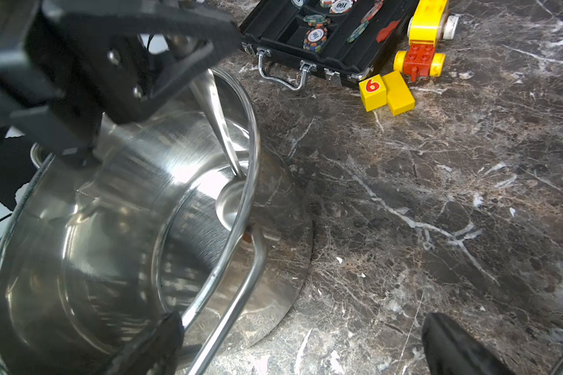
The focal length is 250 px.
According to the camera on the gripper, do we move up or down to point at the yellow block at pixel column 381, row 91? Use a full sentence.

Per the wrist feed, pointing the jaws at the yellow block at pixel column 381, row 91 needs a move up.

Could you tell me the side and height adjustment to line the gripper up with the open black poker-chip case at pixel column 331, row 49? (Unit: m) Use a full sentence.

The sideways and vertical offset from the gripper's axis to the open black poker-chip case at pixel column 331, row 49 is 0.048 m to the right and 0.086 m up.

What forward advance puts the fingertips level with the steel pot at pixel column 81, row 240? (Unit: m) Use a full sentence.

The forward offset of the steel pot at pixel column 81, row 240 from the gripper's fingertips along the gripper's axis is 0.156 m.

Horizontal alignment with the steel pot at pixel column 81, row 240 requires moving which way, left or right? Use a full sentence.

The lateral correction needed for the steel pot at pixel column 81, row 240 is to the left.

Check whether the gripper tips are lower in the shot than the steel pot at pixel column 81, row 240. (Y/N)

Y.

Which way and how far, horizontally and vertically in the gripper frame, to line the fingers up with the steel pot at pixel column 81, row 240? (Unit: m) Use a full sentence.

In the end effector's frame, pointing the fingers straight at the steel pot at pixel column 81, row 240 calls for a shift of 0.245 m to the left and 0.092 m down.

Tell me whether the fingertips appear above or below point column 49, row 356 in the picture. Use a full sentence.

The fingertips appear above point column 49, row 356 in the picture.

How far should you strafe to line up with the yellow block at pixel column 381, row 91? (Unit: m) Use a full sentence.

Lining my fingers up with the yellow block at pixel column 381, row 91 takes a sideways move of 0.107 m to the right.

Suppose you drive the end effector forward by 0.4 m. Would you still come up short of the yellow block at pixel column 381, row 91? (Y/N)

N

